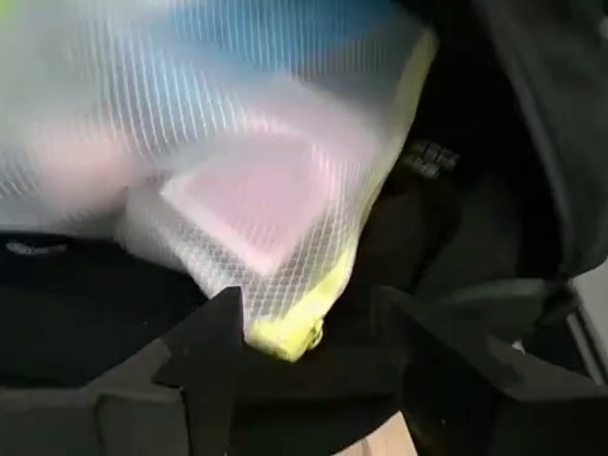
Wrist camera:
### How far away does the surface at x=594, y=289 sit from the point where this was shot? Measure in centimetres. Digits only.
160.8

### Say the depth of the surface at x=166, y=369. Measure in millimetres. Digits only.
60

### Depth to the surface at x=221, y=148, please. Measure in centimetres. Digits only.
17.3

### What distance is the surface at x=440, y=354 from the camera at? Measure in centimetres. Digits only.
7.4

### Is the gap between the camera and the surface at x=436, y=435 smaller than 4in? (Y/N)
Y.

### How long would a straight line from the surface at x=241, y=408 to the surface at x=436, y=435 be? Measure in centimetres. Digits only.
10.5

